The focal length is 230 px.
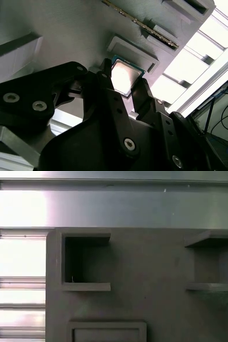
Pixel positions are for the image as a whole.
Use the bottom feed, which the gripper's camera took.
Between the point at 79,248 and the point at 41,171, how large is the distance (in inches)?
2.85

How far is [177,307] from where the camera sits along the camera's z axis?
180 millimetres

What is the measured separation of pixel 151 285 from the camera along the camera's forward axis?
0.18 m

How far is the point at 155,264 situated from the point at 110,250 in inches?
1.43

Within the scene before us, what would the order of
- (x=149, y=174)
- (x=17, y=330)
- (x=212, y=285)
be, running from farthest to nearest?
(x=149, y=174), (x=17, y=330), (x=212, y=285)

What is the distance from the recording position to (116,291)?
0.18 m

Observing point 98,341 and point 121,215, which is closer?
point 98,341

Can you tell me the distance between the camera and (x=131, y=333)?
0.17 metres

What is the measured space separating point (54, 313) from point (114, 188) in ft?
0.36

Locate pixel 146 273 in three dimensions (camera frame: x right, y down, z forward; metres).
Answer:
(0.025, 0.014, 0.181)

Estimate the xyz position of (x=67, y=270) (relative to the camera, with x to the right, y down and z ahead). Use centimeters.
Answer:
(-3.0, 0.9, 14.5)

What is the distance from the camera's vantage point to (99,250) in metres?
0.18

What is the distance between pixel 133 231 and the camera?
0.605ft

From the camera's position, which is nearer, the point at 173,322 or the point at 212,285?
the point at 212,285

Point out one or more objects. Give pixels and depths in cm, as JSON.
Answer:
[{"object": "raised rectangular seat", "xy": [109, 333], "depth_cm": 16.5}, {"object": "grey fixture block", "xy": [172, 324], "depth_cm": 17.9}]

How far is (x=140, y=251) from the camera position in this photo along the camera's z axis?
18.3 centimetres

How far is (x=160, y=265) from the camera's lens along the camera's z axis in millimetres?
183

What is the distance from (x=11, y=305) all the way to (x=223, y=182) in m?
0.20
